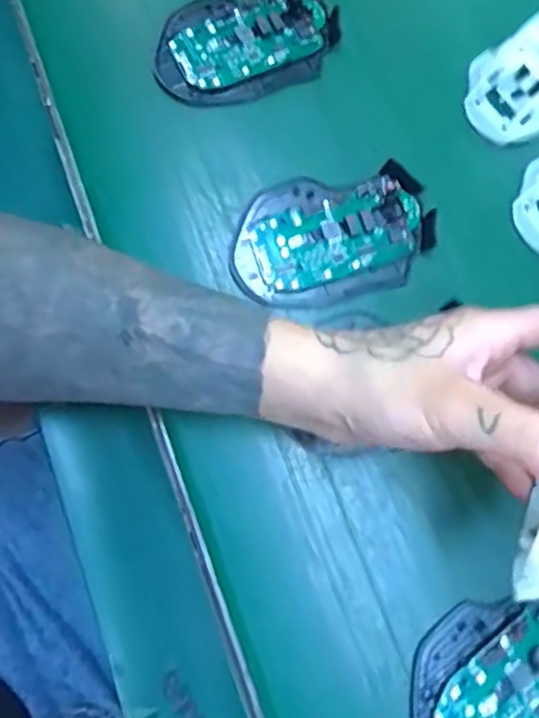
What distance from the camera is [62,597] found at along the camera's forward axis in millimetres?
482

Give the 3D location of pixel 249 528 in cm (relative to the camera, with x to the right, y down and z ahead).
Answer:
(-0.8, 8.1, 35.8)

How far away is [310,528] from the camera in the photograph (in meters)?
0.357

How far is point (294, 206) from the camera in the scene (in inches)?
14.63

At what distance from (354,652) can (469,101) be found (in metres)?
0.314

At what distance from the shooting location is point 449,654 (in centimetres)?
34.5

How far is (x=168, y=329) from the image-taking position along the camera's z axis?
0.294m

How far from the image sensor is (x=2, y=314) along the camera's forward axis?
293 mm

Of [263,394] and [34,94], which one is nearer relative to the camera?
[263,394]

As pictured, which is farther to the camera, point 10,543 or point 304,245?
point 10,543

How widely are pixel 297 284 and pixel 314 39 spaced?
0.162 meters

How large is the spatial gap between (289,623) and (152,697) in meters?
0.068

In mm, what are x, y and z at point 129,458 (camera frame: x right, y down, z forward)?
(-70, 47, 362)

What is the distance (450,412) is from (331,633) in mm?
154

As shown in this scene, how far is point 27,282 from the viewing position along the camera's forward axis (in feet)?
0.963

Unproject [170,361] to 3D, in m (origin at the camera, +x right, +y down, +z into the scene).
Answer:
(-0.041, -0.002, 0.297)

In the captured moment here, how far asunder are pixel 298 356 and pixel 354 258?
102 mm

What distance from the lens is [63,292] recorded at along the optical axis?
0.294 meters

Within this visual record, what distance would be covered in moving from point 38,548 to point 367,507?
9.37 inches

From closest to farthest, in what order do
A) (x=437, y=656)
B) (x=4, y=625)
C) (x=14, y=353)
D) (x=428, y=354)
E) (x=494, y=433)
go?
(x=494, y=433)
(x=428, y=354)
(x=14, y=353)
(x=437, y=656)
(x=4, y=625)

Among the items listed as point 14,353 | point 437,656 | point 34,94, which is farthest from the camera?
point 34,94

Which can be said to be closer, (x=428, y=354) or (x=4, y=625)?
(x=428, y=354)

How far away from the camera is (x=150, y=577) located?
356mm
